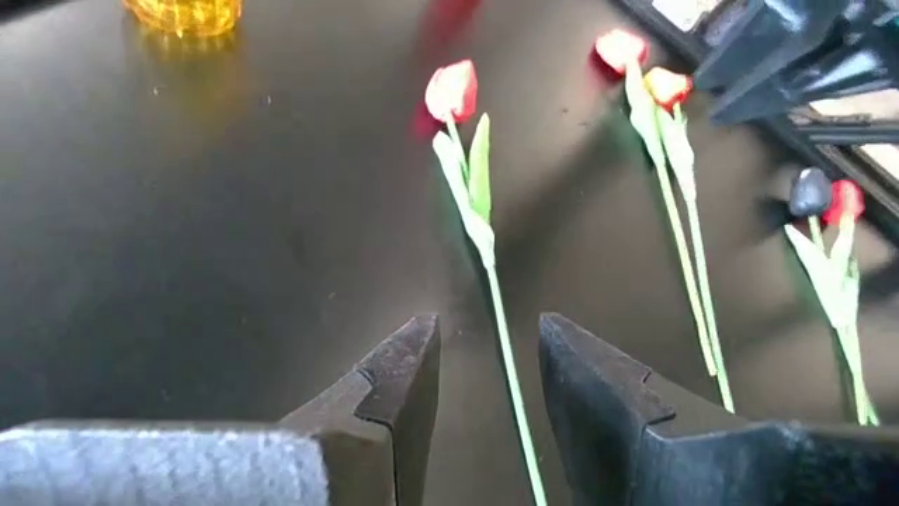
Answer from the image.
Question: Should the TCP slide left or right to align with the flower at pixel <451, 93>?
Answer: Left.

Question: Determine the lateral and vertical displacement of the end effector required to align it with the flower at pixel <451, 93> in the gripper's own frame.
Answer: 1.2 centimeters to the left and 5.5 centimeters up.

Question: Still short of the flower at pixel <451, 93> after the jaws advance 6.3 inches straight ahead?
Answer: Yes.

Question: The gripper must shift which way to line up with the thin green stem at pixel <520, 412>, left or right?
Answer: Right.

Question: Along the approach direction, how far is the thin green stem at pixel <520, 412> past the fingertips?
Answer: 11.9 centimeters.

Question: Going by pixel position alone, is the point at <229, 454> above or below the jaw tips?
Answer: Below.

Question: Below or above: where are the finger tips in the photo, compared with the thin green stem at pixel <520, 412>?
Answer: Above.

